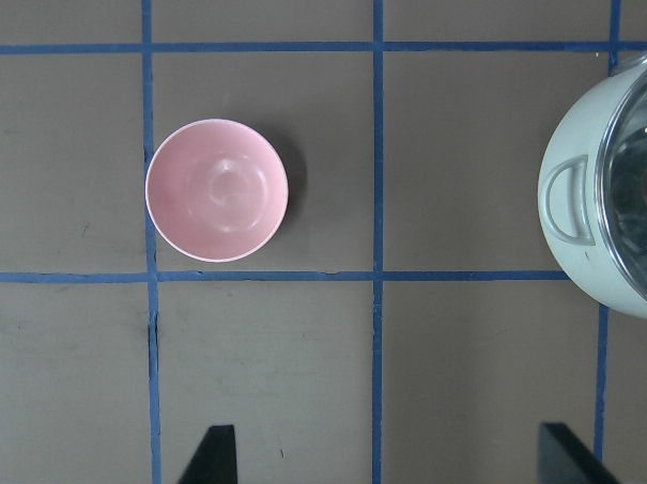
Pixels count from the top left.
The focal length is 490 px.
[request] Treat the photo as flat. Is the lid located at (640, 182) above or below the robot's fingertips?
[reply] The lid located at (640, 182) appears above the robot's fingertips in the photo.
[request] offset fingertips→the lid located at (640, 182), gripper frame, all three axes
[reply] Travel 27.2 centimeters to the right, 9.7 centimeters up and 32.6 centimeters forward.
